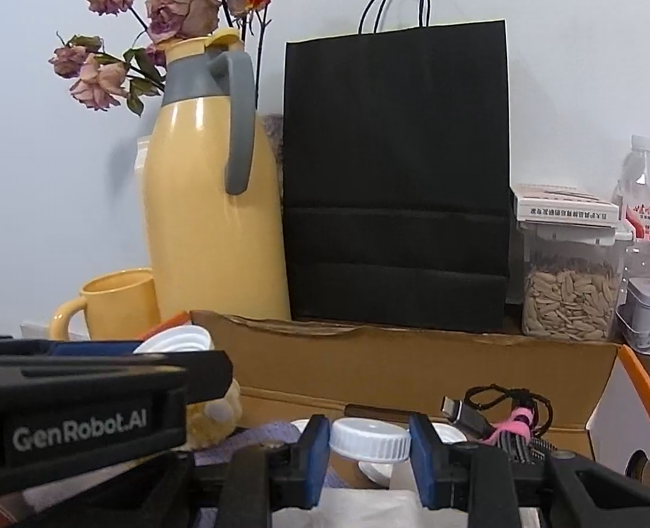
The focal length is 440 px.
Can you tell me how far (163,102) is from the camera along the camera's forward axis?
40.3 centimetres

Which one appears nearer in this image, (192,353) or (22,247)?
(192,353)

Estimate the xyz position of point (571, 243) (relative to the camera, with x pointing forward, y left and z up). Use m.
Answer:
(0.377, -0.233, 0.026)

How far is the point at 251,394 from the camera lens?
34.2cm

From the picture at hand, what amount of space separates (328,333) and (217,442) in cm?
11.5

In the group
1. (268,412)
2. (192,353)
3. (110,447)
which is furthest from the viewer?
(268,412)

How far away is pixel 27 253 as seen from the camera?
3.160 feet

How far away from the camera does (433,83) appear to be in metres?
0.42

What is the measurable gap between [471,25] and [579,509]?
439 mm

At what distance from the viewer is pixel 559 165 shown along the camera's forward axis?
1.570 ft

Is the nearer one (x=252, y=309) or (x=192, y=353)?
(x=192, y=353)

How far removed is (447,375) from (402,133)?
0.27m

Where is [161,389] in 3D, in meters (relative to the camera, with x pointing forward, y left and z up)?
(0.093, 0.038, -0.027)

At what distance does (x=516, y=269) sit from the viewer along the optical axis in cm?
43.5

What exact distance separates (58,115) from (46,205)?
21.2cm

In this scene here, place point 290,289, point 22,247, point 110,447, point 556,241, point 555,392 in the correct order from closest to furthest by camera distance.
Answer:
point 110,447, point 555,392, point 556,241, point 290,289, point 22,247

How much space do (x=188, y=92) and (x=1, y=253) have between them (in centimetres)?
104.2

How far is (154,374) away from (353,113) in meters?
0.42

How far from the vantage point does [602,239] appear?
13.79 inches

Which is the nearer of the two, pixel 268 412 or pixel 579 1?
pixel 268 412

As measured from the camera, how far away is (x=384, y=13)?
0.51 metres

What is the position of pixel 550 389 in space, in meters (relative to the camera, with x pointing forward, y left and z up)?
(0.256, -0.148, -0.080)

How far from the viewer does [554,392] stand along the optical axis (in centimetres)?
25.6
